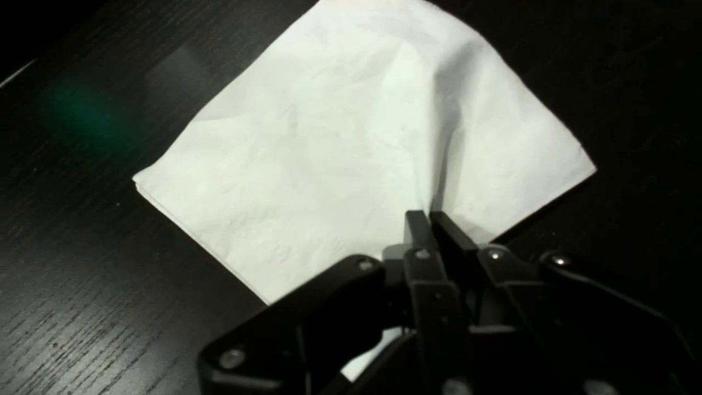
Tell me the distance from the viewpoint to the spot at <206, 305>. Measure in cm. roughly 18 cm
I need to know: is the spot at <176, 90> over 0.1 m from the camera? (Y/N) Y
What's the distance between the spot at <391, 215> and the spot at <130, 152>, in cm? roughly 14 cm
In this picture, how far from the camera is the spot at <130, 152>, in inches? roughly 8 in
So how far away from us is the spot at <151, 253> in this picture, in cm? roughly 19 cm
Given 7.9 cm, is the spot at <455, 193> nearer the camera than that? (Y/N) N
